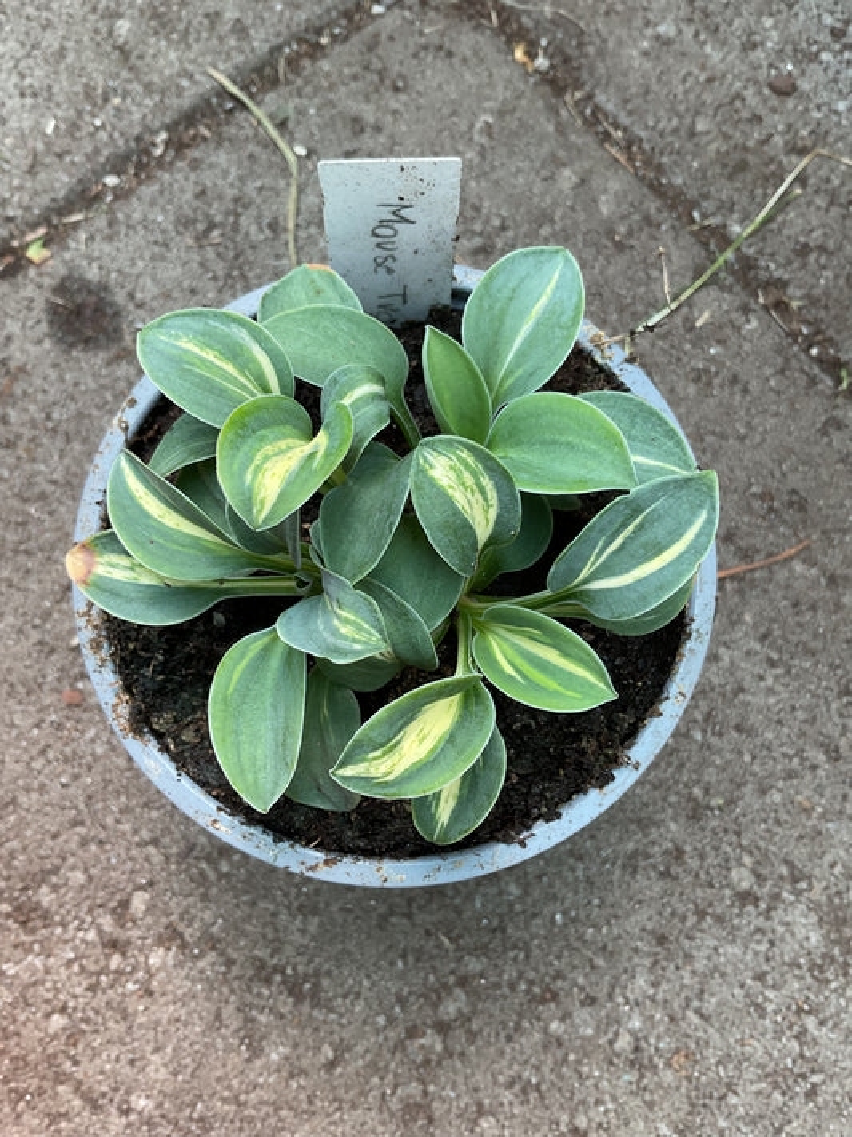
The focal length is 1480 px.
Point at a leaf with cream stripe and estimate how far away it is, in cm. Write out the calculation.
Position in the image: (170, 528)
Endpoints: (109, 482), (238, 574)
Size in the image = √((238 − 109)² + (574 − 482)²) = 158 px
True size ≈ 4.0 cm
Depth = focal length × true size ÷ size in the image = 1480 × 4.0 ÷ 158 = 37.5 cm
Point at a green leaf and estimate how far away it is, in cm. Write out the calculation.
Position in the image: (258, 715)
Endpoints: (254, 808), (261, 632)
Size in the image = √((261 − 254)² + (808 − 632)²) = 176 px
True size ≈ 4.4 cm
Depth = focal length × true size ÷ size in the image = 1480 × 4.4 ÷ 176 = 37.0 cm
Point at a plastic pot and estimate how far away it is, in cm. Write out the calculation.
Position in the image: (376, 864)
Endpoints: (83, 648), (668, 730)
Size in the image = √((668 − 83)² + (730 − 648)²) = 591 px
True size ≈ 16.7 cm
Depth = focal length × true size ÷ size in the image = 1480 × 16.7 ÷ 591 = 41.8 cm
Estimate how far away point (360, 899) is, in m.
0.518
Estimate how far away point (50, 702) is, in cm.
52.9
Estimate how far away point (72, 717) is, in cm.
52.9
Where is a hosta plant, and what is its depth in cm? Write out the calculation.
Position in the image: (394, 531)
Endpoints: (67, 560), (715, 502)
Size in the image = √((715 − 67)² + (560 − 502)²) = 651 px
True size ≈ 16.2 cm
Depth = focal length × true size ÷ size in the image = 1480 × 16.2 ÷ 651 = 36.8 cm
